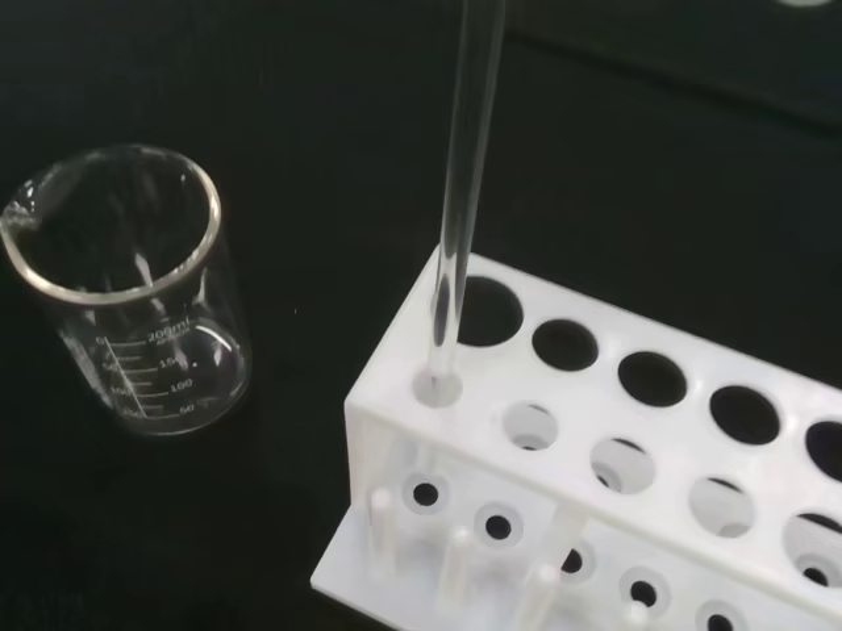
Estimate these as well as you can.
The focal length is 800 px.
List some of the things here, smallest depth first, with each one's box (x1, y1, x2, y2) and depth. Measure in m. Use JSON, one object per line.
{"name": "white test tube rack", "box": [312, 255, 842, 631], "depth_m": 0.246}
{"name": "clear glass beaker", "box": [0, 146, 251, 434], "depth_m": 0.309}

